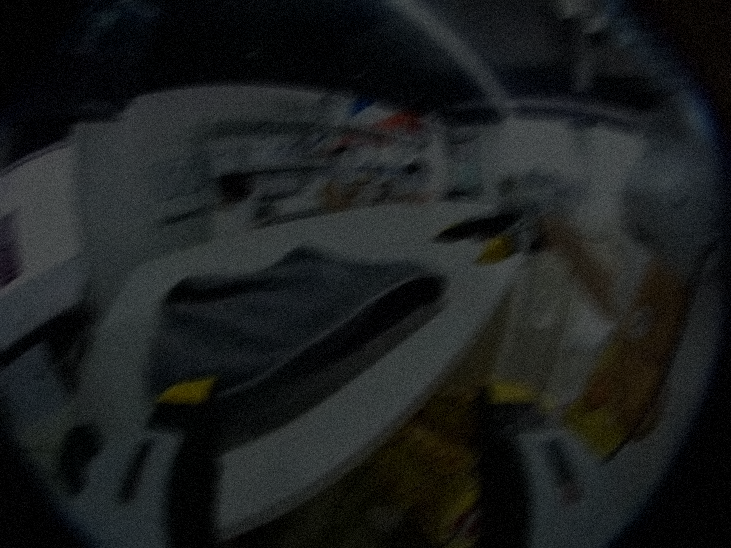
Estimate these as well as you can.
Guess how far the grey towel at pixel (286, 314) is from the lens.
approx. 286 millimetres

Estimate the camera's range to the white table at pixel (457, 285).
approx. 360 millimetres

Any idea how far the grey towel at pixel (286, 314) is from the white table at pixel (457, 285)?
approx. 259 millimetres

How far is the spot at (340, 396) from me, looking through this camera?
approx. 180 millimetres

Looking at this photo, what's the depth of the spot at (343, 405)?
approx. 170 millimetres

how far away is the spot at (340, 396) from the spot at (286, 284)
approx. 231 millimetres

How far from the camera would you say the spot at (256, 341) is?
approx. 226 millimetres

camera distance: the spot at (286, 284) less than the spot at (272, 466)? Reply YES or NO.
NO

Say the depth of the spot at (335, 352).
approx. 229 millimetres

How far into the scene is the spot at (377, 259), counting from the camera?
approx. 512 millimetres

